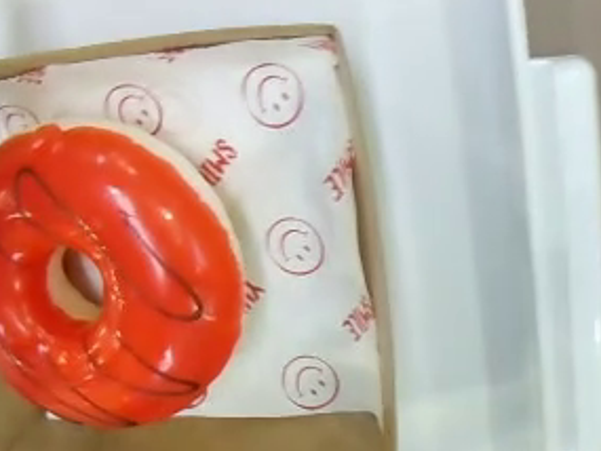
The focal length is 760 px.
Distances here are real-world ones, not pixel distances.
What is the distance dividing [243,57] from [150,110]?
0.108 ft

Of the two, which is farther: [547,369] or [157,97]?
[157,97]

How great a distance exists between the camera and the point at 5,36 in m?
0.22

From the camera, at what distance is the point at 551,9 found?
0.19m

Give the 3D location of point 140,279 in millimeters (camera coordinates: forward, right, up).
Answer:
(195, -42, -14)

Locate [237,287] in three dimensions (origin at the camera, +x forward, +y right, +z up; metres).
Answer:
(0.202, -0.017, -0.016)

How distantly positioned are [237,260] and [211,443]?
0.07 metres

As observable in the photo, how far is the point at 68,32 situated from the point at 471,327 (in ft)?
0.48

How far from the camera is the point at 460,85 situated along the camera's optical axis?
0.634 ft

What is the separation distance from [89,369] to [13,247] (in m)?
0.04

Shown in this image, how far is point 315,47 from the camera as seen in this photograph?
0.20 meters

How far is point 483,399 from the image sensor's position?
8.62 inches

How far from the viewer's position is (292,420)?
233 millimetres

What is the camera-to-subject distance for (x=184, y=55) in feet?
0.68

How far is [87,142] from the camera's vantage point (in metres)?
0.19

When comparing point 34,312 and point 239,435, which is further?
point 239,435

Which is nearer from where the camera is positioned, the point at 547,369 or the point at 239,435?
the point at 547,369

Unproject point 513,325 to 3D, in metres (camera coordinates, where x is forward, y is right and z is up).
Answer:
(0.209, 0.060, -0.028)

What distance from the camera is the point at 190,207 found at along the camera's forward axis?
0.20m

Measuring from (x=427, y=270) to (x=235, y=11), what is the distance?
3.52 inches

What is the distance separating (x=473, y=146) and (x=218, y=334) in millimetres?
84
